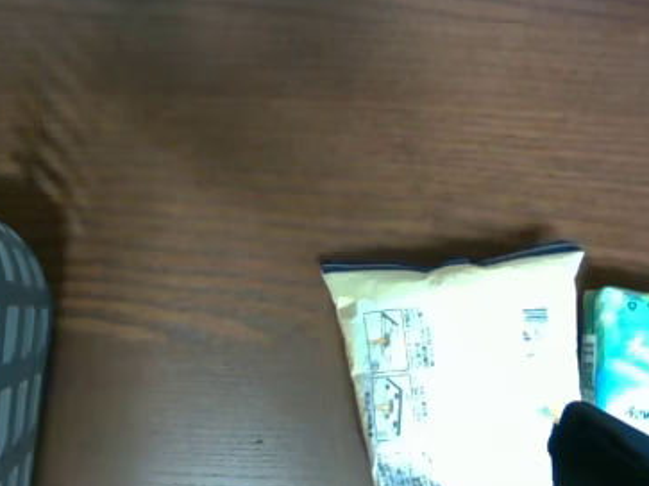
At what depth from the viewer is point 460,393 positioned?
0.962 ft

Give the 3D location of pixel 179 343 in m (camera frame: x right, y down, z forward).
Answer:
(-0.081, 0.056, 0.320)

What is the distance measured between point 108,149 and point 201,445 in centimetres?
17.7

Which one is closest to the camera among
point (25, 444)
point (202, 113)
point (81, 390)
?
point (25, 444)

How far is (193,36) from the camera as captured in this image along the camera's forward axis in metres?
0.343

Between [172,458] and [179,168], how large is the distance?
0.533 ft

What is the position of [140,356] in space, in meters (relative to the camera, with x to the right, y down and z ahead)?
(-0.103, 0.063, 0.317)

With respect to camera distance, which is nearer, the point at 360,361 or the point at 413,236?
the point at 360,361

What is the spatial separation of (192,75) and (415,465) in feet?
0.811

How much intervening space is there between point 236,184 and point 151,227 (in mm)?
55

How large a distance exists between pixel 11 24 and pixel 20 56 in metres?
0.022

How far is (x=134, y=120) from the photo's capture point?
0.333m

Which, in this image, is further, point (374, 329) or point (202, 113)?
point (202, 113)

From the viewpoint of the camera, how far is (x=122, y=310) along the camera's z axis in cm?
31.9

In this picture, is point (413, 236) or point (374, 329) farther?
point (413, 236)

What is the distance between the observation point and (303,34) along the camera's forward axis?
0.350 metres

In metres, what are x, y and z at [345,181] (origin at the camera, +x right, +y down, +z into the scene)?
(0.012, -0.036, 0.341)

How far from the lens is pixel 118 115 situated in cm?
33.3

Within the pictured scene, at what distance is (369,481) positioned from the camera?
321 millimetres

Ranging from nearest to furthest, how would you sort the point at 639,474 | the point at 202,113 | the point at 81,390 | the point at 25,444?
the point at 639,474 → the point at 25,444 → the point at 81,390 → the point at 202,113

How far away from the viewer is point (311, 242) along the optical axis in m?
0.335

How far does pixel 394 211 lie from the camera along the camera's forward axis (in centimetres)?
34.2

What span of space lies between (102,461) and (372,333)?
16.3cm
